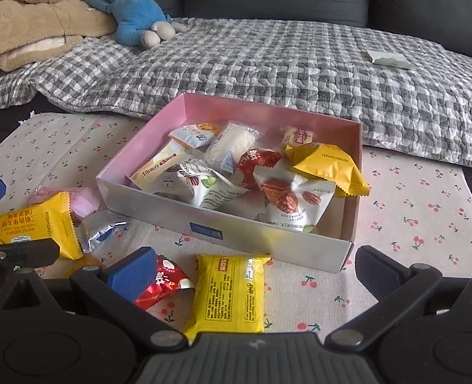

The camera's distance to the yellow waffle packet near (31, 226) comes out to 259 mm.
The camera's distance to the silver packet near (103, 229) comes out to 292 mm.
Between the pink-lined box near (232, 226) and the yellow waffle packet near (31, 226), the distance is 204 mm.
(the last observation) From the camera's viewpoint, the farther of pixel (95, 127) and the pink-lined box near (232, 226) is pixel (95, 127).
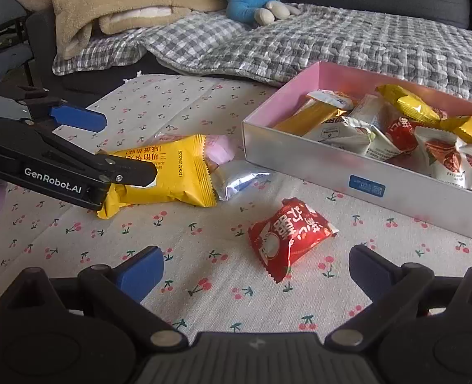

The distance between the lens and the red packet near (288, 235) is 196 mm.
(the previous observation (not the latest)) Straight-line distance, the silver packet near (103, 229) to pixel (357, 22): 841 mm.
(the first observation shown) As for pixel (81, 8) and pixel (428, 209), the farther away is pixel (81, 8).
